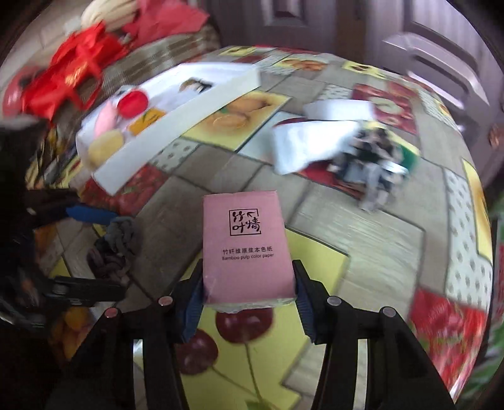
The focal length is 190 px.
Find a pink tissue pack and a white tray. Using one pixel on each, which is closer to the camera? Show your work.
Pink tissue pack: at (247, 264), depth ~ 9.4 cm
White tray: at (233, 80), depth ~ 23.9 cm
Comparison: 9.4 < 23.9
Closer to the camera: pink tissue pack
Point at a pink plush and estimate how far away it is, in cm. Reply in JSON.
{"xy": [107, 117], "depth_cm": 24.4}
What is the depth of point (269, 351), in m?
0.101
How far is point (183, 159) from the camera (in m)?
0.206
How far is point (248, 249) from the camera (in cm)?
9.9
